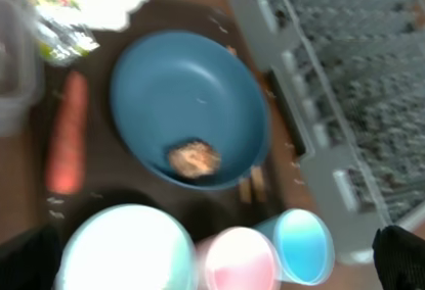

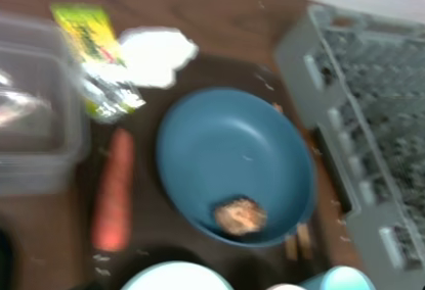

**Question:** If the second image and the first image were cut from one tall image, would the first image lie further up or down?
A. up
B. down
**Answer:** B

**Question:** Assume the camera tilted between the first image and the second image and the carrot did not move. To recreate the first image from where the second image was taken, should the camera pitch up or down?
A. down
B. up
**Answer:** A

